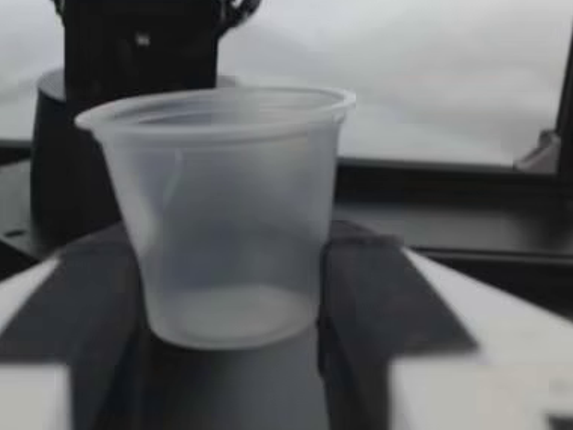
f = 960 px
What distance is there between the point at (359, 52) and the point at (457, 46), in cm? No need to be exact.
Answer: 8 centimeters
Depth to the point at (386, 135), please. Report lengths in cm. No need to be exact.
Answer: 84 centimeters
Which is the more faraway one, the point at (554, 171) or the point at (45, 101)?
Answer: the point at (554, 171)
